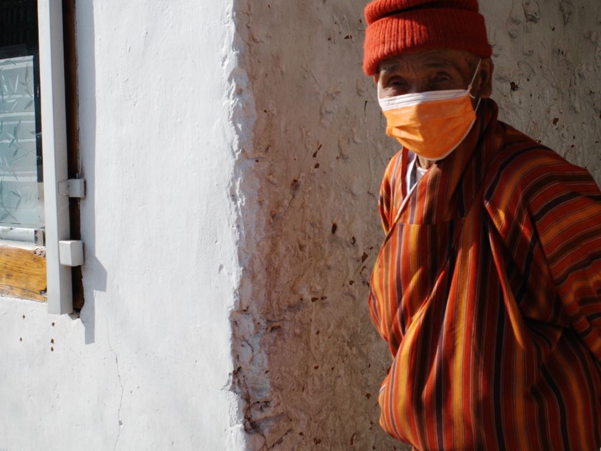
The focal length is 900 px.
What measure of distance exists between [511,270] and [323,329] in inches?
40.1

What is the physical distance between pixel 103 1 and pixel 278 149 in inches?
29.6

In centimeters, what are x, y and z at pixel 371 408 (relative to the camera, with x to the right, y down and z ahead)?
(21, 55, 273)

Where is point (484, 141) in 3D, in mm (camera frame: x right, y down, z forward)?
(351, -159, 1713)

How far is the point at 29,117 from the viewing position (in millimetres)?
3196

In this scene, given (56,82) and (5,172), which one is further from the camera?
(5,172)

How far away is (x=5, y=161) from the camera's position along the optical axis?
3321 mm

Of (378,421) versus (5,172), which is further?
(5,172)

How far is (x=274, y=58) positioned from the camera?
7.84 feet

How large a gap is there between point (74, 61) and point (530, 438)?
6.12 feet

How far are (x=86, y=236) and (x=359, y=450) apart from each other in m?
1.05

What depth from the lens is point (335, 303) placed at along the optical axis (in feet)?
8.58

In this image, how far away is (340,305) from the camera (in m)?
2.63

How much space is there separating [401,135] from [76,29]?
1.45 meters

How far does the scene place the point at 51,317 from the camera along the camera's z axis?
2985mm

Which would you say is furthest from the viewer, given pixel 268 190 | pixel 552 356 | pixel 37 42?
pixel 37 42

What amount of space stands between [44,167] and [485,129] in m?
1.59

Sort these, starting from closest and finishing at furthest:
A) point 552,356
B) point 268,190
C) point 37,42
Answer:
point 552,356
point 268,190
point 37,42

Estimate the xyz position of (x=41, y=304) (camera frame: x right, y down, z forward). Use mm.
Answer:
(-861, 261, 3032)

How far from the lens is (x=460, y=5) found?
1.65 metres

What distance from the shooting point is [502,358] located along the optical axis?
5.22 ft

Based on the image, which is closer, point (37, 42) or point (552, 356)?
point (552, 356)

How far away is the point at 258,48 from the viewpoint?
234 cm
